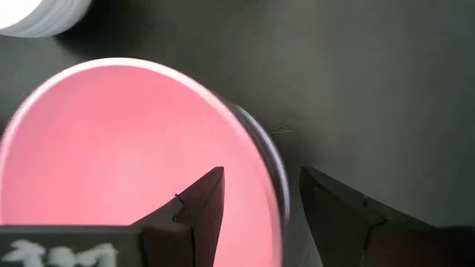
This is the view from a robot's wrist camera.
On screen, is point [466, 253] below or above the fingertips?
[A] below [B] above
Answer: [A]
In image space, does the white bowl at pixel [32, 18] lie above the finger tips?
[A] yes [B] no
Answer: [A]
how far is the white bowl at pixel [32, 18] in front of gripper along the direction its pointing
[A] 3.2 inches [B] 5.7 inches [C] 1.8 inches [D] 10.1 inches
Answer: [B]
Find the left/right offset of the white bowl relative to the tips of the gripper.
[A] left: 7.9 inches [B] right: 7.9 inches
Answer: [A]
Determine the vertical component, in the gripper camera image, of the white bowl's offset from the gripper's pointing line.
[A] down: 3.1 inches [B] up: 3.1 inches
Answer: [B]
